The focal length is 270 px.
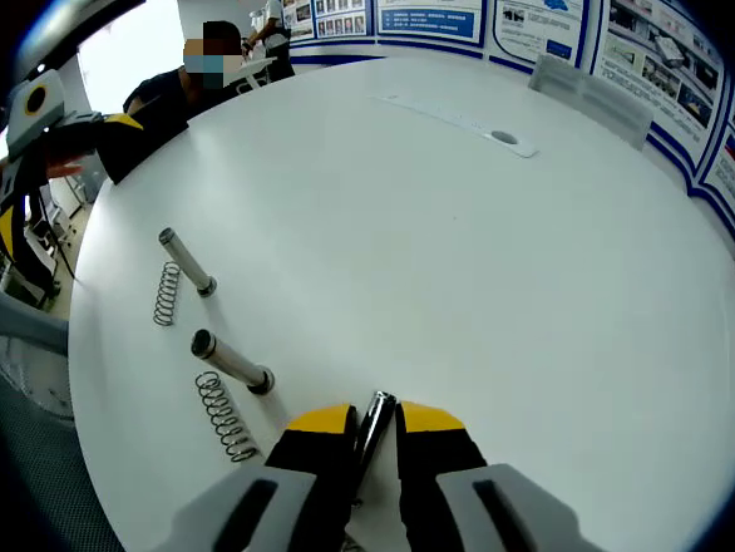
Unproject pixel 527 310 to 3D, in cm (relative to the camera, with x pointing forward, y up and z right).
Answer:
(14.5, -2.2, 10.1)

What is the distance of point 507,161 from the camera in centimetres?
25.2

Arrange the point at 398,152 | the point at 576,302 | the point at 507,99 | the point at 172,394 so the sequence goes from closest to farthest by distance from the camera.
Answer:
the point at 172,394 < the point at 576,302 < the point at 398,152 < the point at 507,99

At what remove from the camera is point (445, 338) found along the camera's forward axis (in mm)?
139

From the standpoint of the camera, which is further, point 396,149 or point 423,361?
point 396,149

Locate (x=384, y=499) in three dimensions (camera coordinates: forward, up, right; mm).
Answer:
(91, -105, 7)

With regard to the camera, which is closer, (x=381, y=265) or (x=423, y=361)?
(x=423, y=361)

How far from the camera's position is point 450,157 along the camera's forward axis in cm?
25.2

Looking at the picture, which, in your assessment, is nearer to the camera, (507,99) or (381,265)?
(381,265)

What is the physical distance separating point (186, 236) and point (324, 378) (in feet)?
0.626

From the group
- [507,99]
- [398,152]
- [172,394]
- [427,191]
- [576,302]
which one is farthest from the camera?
[507,99]

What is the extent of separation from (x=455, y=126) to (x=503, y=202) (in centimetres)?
17.6

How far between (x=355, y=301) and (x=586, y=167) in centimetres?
38.4

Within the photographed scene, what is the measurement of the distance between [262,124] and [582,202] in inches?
18.13

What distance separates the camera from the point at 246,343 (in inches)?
5.66

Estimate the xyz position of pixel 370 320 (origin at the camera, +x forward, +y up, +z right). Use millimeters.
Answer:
(149, -25, 2)

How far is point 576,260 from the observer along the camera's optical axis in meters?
0.166

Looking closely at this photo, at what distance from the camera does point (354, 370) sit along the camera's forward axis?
0.433 feet

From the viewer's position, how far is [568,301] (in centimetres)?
14.5

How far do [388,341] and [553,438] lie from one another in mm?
113

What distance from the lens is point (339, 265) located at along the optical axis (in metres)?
0.173

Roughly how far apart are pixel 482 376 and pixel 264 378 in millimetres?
115

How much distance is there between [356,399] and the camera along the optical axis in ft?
0.404
